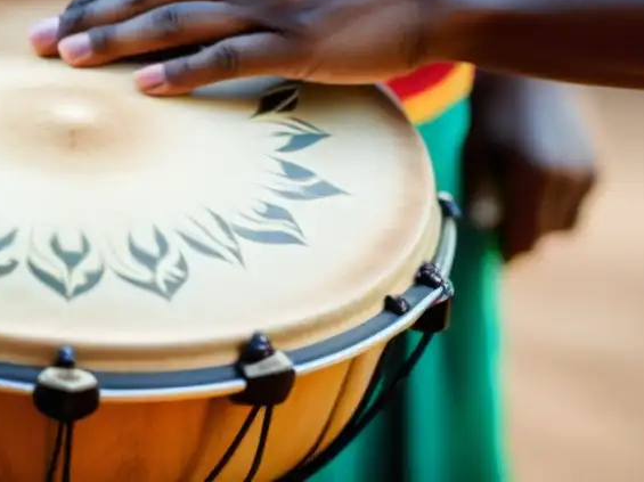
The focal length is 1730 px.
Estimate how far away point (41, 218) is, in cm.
81.4
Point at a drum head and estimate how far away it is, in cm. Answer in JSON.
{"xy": [51, 195], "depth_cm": 83.2}
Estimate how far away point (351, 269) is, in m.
0.822
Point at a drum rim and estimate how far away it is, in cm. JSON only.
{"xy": [25, 375], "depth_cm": 75.3}
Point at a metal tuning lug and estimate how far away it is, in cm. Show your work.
Position in the image: (66, 390)
Edges: (58, 351), (73, 423)
Size in the image = √((73 − 58)² + (423 − 351)²) = 74 px
Real size ≈ 3.1 cm
Distance from the camera = focal length × real size ÷ size in the image = 1730 × 3.1 ÷ 74 = 72.5 cm
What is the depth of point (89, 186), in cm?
84.1
